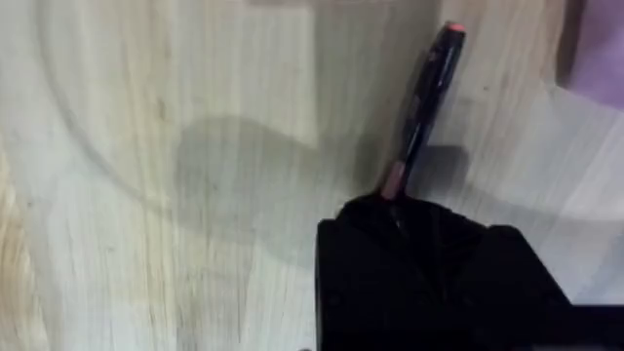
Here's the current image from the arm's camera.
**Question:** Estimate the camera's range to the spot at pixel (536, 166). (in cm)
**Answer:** 20.2

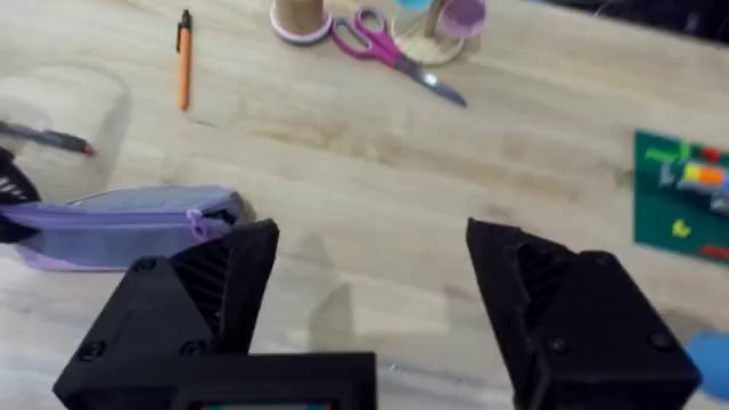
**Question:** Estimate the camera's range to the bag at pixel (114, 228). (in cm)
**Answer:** 36.0

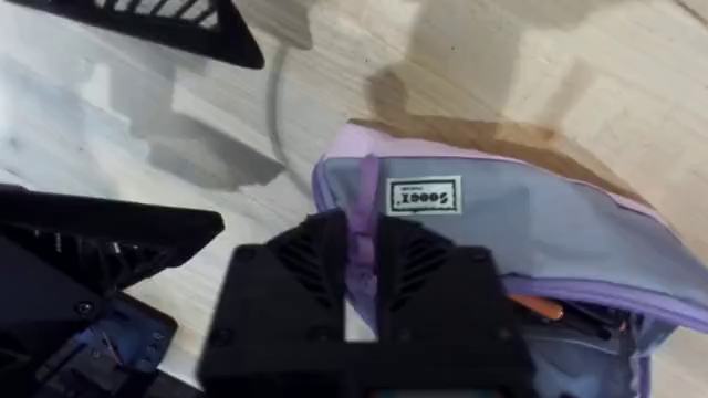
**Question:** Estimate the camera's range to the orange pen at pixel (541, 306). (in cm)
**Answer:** 23.3

